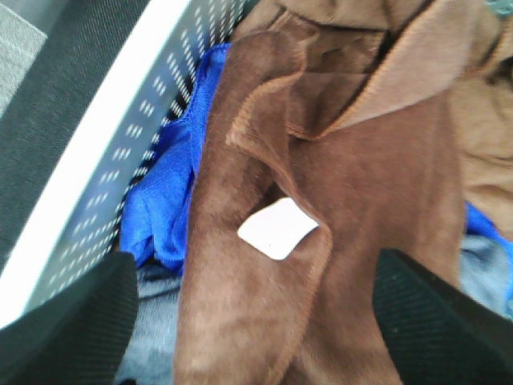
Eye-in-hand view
Moving straight along its axis, the tool tip reaches the level of the blue cloth @ <161, 217> after 75 mm.
The lateral and vertical move bringing the gripper in line with the grey basket @ <121, 136> is 45 mm to the left and 37 mm up.
Taken left-right from the claw, the rust-brown towel @ <353, 184> is located 54 mm to the right.
The lateral offset of the blue cloth @ <161, 217> from the gripper fingertips is 45 mm to the left.
